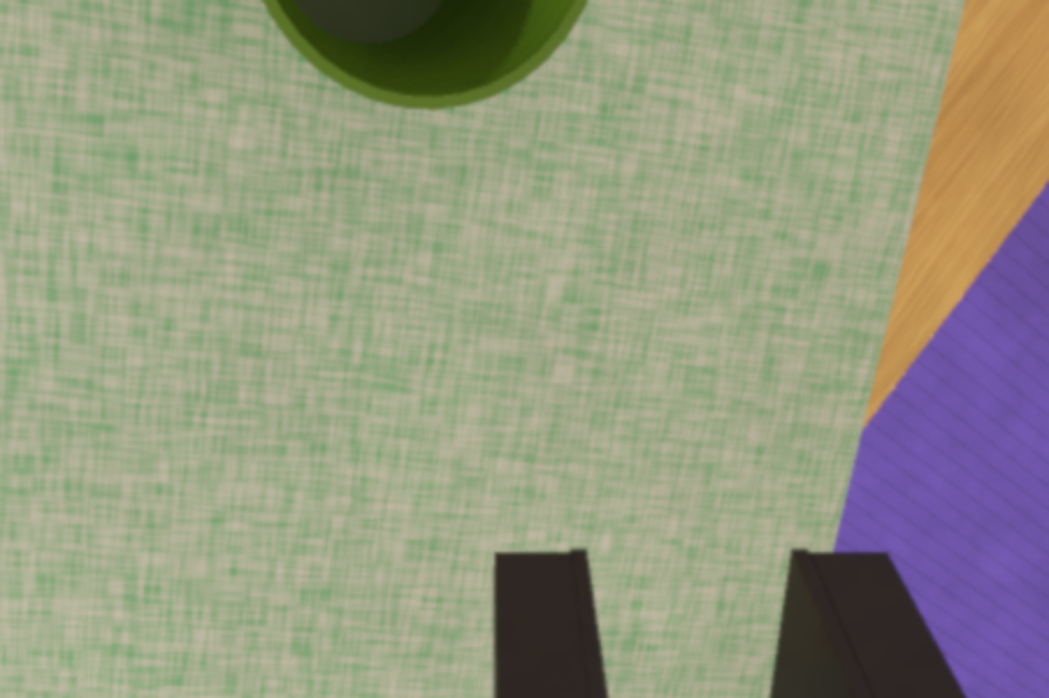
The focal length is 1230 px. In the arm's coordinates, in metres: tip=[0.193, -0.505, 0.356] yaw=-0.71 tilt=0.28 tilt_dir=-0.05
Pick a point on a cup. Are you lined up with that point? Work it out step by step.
Cup: at (425, 3)
Spot straight below the gripper: (303, 203)
Gap right in the picture ≈ 0.040 m
Gap up in the picture ≈ 0.061 m
Picture right, in the arm's axes = (cos(yaw), sin(yaw)) = (cos(-0.71), sin(-0.71)) = (0.758, -0.652)
Picture up, in the arm's axes = (-sin(yaw), cos(yaw)) = (0.652, 0.758)
Move = gap right · picture right + gap up · picture up = 0.040 · (0.758, -0.652) + 0.061 · (0.652, 0.758) = (0.070, 0.020) m
Target = tip + move = (0.193, -0.505) + (0.070, 0.020) = (0.263, -0.485) m
Length of the move = √(0.070² + 0.020²) = 0.073 m
Lined up (within 0.02 m)? 0.073 ≥ 0.02, so no
